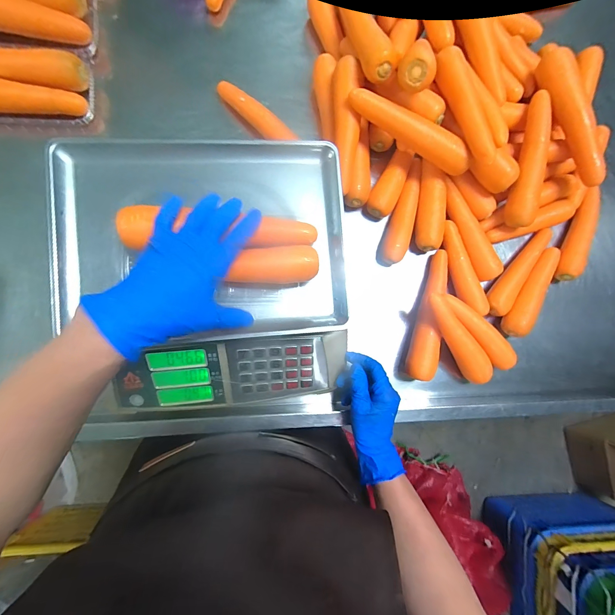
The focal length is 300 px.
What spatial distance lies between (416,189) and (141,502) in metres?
0.58

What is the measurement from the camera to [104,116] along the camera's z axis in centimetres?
52.3

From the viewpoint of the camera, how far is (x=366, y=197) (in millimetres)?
494

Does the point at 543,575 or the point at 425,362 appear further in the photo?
the point at 543,575

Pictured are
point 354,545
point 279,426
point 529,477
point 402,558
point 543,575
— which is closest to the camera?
point 354,545

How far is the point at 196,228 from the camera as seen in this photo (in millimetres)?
296

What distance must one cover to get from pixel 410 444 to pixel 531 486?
0.69 m

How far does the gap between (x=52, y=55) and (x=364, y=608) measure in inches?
29.35

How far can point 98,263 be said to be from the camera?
36.2 cm

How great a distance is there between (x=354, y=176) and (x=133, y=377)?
43.5 centimetres

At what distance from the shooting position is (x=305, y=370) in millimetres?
421

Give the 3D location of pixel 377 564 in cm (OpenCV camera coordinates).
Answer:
(4.8, 17.7, 19.8)

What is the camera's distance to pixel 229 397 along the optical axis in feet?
1.42

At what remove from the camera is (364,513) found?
234 mm

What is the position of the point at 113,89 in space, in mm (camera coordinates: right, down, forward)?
(-331, -373, 532)

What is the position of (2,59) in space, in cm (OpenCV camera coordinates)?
(-44.2, -35.9, 45.7)

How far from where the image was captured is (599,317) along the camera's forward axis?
0.57m

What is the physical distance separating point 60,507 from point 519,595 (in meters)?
1.81

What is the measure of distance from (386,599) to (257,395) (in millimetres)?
288

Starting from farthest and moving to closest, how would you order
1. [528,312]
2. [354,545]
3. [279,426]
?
[528,312]
[279,426]
[354,545]

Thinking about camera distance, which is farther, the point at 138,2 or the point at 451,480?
the point at 451,480

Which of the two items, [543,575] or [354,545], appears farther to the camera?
[543,575]

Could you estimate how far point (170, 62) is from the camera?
1.792 ft
